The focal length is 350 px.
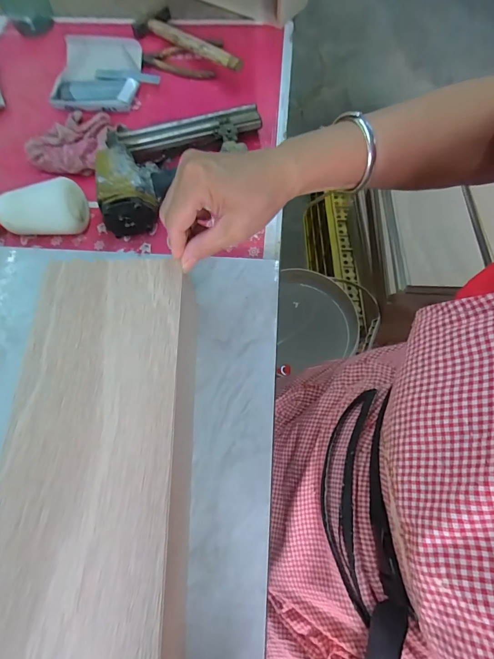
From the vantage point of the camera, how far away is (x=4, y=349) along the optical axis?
0.386 metres

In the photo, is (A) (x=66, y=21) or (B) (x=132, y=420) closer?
(B) (x=132, y=420)

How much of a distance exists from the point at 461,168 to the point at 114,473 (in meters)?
0.369

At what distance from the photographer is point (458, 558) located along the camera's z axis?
161mm

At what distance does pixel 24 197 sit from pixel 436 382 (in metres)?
0.477

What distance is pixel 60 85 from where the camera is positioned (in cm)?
57.7

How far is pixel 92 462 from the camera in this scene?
0.255 meters

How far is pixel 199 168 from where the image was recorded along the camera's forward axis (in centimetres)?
25.8

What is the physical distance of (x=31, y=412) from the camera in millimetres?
267

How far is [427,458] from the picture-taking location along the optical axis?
0.188m

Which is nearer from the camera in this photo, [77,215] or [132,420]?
[132,420]

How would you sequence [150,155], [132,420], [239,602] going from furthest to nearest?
[150,155], [239,602], [132,420]

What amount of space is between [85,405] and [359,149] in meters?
0.302

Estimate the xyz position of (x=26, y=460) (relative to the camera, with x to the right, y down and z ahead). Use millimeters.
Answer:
(-159, 95, 253)

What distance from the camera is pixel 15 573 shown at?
22.8 centimetres

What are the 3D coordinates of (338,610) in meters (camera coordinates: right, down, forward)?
(0.082, 0.252, 0.315)

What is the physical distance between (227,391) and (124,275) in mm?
152

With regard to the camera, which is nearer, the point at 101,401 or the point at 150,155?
the point at 101,401

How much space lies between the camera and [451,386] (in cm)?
18.9

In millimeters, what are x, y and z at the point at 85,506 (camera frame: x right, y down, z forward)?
(-112, 123, 243)

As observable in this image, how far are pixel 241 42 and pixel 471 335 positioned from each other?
2.109 feet

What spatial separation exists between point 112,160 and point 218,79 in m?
0.259

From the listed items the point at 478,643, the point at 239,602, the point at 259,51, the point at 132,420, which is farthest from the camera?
the point at 259,51
